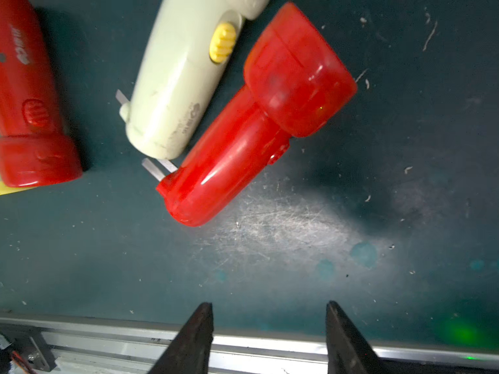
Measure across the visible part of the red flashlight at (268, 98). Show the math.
Actual size ≈ 11.5 cm
Opposite edges: (164, 200), (326, 42)
Size in the image = √((326 - 164)² + (200 - 42)²) = 226 px
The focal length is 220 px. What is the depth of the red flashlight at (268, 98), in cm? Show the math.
Depth = focal length × actual size / size in the image = 220 × 11.5 / 226 = 11.2 cm
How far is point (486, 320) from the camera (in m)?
0.133
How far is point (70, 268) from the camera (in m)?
0.250
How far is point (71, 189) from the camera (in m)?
0.211
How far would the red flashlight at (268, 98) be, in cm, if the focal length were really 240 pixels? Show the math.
Depth = focal length × actual size / size in the image = 240 × 11.5 / 226 = 12.2 cm
